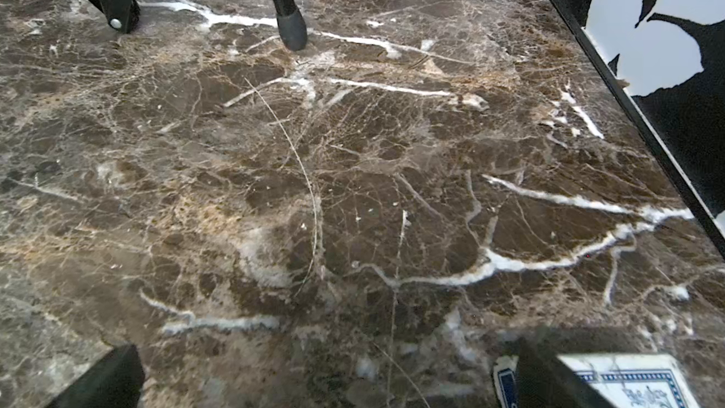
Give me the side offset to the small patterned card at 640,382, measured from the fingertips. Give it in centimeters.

12.4 to the right

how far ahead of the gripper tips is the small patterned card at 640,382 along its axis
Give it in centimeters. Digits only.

3.0

